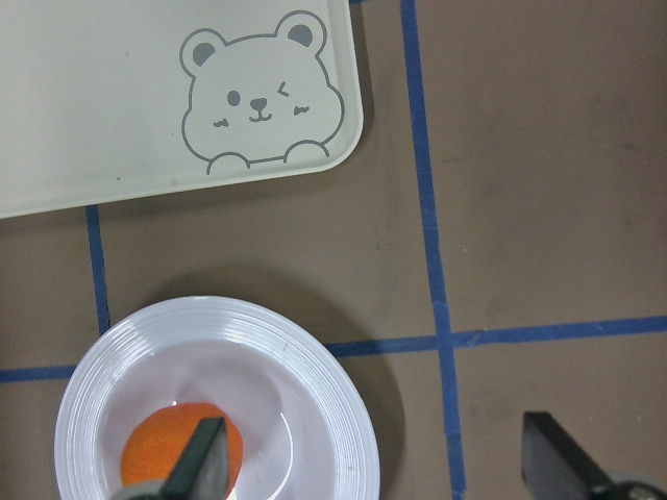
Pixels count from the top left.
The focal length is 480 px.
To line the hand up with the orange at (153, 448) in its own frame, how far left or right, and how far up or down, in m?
Left by 0.120 m, down by 0.074 m
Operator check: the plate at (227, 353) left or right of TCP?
Left
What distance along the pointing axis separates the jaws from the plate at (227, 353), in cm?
Approx. 16.4 cm
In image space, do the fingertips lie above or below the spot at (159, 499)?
Above
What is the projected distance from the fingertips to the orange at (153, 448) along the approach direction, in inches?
Approx. 4.7 in
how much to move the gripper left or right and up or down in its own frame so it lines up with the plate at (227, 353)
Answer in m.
Left by 0.085 m, down by 0.031 m
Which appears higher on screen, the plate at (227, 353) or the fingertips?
The plate at (227, 353)
